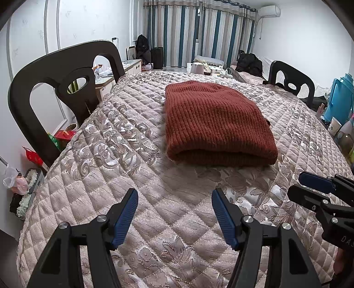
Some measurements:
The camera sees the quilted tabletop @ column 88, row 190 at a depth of 14.6 centimetres.
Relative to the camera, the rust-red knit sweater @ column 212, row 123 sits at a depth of 17.3 centimetres.
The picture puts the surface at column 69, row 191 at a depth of 13.9 centimetres.
